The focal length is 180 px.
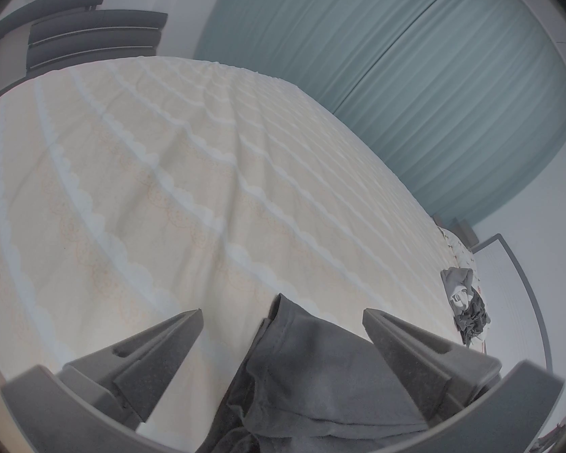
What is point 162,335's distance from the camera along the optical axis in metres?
0.06

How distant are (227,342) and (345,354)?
112 millimetres

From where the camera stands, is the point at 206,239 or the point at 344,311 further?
the point at 344,311

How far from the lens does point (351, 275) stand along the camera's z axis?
0.746 feet

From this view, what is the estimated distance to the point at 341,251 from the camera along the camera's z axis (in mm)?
245

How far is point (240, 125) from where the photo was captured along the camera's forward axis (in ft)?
0.93

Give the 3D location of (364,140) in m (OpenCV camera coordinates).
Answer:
(0.702, -0.740, 1.330)

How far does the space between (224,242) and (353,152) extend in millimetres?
677

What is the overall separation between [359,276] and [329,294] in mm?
77

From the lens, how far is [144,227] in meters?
0.12

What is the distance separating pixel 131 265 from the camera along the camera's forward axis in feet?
0.33

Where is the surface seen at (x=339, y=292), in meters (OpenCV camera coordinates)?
(0.068, 0.080, 0.198)

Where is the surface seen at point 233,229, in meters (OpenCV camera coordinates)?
(-0.048, 0.002, 0.167)

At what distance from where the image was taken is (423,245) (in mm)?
551

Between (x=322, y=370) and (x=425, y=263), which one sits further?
(x=425, y=263)

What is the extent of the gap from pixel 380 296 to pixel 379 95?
1554mm

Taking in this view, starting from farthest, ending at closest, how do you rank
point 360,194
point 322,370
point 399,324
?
point 360,194 → point 322,370 → point 399,324

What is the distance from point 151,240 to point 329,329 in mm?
174

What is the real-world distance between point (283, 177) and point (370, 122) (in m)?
1.44

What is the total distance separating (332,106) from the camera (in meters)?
1.28

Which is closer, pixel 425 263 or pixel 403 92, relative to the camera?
pixel 425 263

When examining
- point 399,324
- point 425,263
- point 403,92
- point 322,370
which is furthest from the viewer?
point 403,92

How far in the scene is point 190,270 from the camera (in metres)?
0.12
